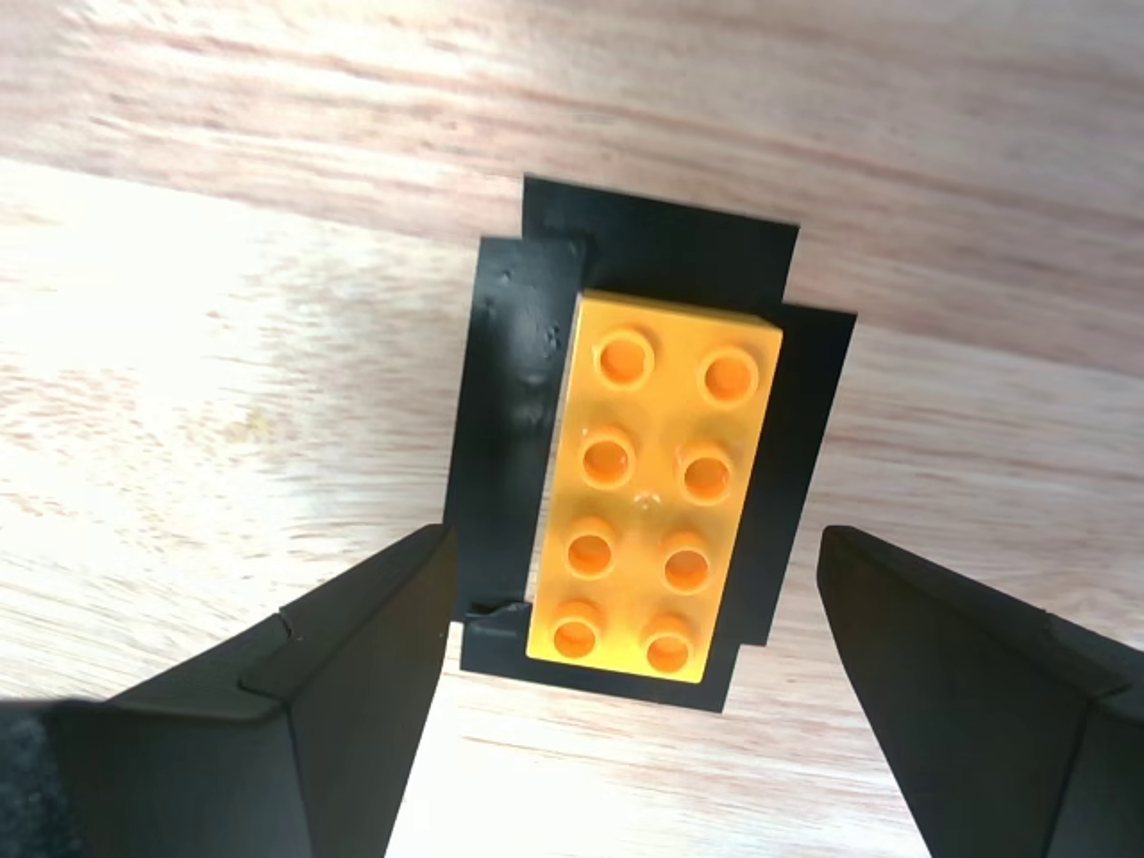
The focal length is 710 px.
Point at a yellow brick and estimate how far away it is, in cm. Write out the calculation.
Location: (656, 506)
Opposite edges: (551, 472), (742, 506)
Span in pixels = √((742 - 551)² + (506 - 472)²) = 194 px
Physical span ≈ 3.2 cm
Depth = focal length · physical span / span in pixels = 710 · 3.2 / 194 = 11.7 cm
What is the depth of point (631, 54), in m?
0.121
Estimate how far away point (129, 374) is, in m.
0.139
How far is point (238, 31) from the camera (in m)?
0.122
